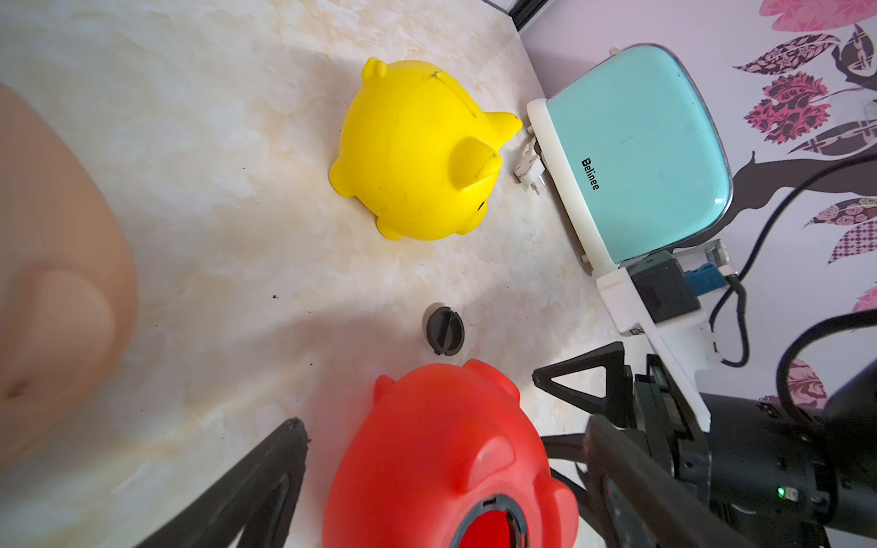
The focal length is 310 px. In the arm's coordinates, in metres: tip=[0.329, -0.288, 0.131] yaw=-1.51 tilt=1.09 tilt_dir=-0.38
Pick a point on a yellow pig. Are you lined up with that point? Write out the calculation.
Yellow pig: at (418, 162)
Going straight down, the gripper lands at: (312, 430)
Gap right in the image ≈ 0.010 m
Gap up in the image ≈ 0.135 m
Image right, in the arm's axes = (cos(yaw), sin(yaw)) = (cos(-1.51), sin(-1.51)) = (0.061, -0.998)
Image up, in the arm's axes = (-sin(yaw), cos(yaw)) = (0.998, 0.061)
Move = gap right × image right + gap up × image up = 0.010 × (0.061, -0.998) + 0.135 × (0.998, 0.061) = (0.135, -0.002) m
Target = tip + move = (0.329, -0.288) + (0.135, -0.002) = (0.464, -0.290) m
Distance to move = √(0.135² + (-0.002)²) = 0.135 m
Lined up (within 0.02 m)? 0.135 ≥ 0.02, so no
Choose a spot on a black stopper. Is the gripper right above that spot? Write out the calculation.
Black stopper: at (446, 332)
Going straight down, the gripper lands at: (312, 430)
Gap right in the image ≈ 0.094 m
Gap up in the image ≈ 0.067 m
Image right, in the arm's axes = (cos(yaw), sin(yaw)) = (cos(-1.51), sin(-1.51)) = (0.061, -0.998)
Image up, in the arm's axes = (-sin(yaw), cos(yaw)) = (0.998, 0.061)
Move = gap right × image right + gap up × image up = 0.094 × (0.061, -0.998) + 0.067 × (0.998, 0.061) = (0.073, -0.090) m
Target = tip + move = (0.329, -0.288) + (0.073, -0.090) = (0.402, -0.378) m
Distance to move = √(0.073² + (-0.090)²) = 0.116 m
Lined up (within 0.02 m)? 0.116 ≥ 0.02, so no
